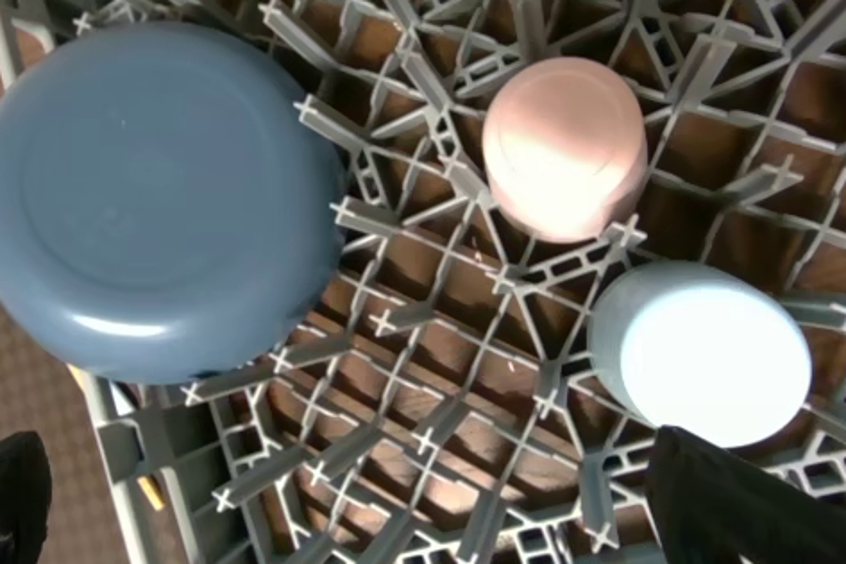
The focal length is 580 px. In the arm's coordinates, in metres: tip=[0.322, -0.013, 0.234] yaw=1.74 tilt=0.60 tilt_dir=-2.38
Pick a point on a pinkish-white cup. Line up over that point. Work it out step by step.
Pinkish-white cup: at (566, 144)
Where the gripper would land: (505, 355)
Error right in the picture ≈ 0.033 m
Error up in the picture ≈ 0.087 m
Picture right, in the arm's axes = (cos(yaw), sin(yaw)) = (cos(1.74), sin(1.74)) = (-0.168, 0.986)
Picture up, in the arm's axes = (-sin(yaw), cos(yaw)) = (-0.986, -0.168)
Move = error right * picture right + error up * picture up = 0.033 * (-0.168, 0.986) + 0.087 * (-0.986, -0.168) = (-0.091, 0.018) m
Goal = tip + move = (0.322, -0.013) + (-0.091, 0.018) = (0.231, 0.005) m
Distance to move = sqrt((-0.091)^2 + 0.018^2) = 0.093 m
Already lined up (within 0.02 m)? 0.093 >= 0.02, so no
